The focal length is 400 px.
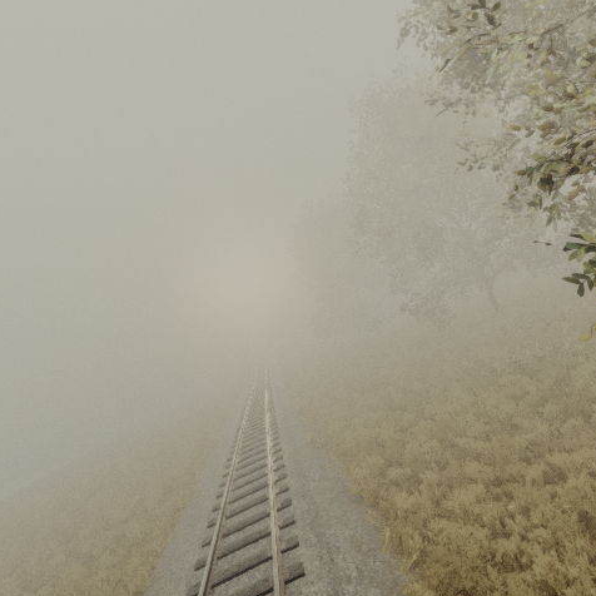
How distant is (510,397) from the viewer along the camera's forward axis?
12.8m

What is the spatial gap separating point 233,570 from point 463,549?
15.3 ft

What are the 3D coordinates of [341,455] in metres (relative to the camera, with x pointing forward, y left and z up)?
(14.60, -1.44, -5.43)

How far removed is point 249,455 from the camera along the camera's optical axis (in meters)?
17.3

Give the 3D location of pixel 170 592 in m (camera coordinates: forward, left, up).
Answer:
(9.37, 2.90, -6.57)

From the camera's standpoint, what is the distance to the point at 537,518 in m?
7.18

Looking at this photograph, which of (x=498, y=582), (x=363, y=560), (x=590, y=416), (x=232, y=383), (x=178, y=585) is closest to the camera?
(x=498, y=582)

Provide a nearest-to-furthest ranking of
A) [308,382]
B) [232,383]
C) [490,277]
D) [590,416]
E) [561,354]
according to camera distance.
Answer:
[590,416] < [561,354] < [490,277] < [308,382] < [232,383]

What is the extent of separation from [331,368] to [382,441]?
2171 centimetres

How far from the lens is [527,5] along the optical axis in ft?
14.6

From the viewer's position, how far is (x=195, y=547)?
1079cm

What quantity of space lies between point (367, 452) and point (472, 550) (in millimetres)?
6524

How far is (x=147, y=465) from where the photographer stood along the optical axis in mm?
26447

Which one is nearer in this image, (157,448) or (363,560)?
(363,560)

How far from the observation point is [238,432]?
2343cm

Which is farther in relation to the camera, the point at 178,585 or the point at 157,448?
the point at 157,448

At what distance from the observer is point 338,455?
46.8 ft

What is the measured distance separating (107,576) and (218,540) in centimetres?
484

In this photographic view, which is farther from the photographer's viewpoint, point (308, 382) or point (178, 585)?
point (308, 382)

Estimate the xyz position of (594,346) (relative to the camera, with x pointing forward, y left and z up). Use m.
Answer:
(14.22, -9.84, -1.54)

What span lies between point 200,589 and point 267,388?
100 feet
